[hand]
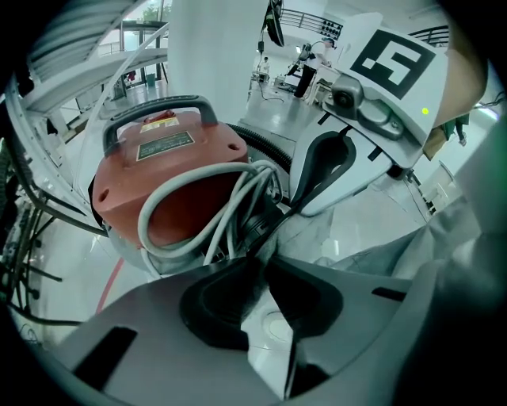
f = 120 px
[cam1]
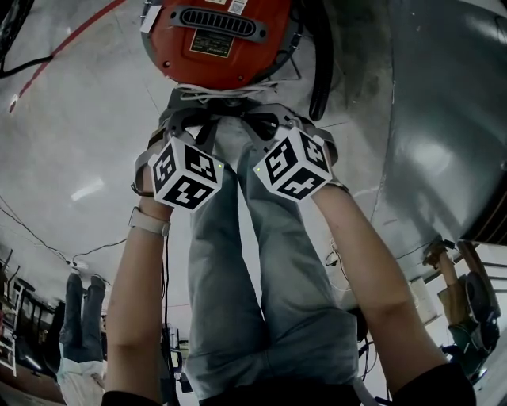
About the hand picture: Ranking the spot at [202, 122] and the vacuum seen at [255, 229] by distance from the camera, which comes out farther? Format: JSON {"result": "spot at [202, 122]"}
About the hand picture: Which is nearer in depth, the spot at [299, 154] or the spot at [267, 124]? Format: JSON {"result": "spot at [299, 154]"}
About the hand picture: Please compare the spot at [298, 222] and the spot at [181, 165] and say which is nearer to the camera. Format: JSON {"result": "spot at [181, 165]"}
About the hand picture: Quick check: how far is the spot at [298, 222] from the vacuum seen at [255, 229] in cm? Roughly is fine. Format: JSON {"result_cm": 4}
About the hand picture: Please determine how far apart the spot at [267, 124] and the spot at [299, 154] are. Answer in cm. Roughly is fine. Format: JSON {"result_cm": 53}
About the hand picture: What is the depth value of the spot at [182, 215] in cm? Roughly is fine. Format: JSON {"result_cm": 9}
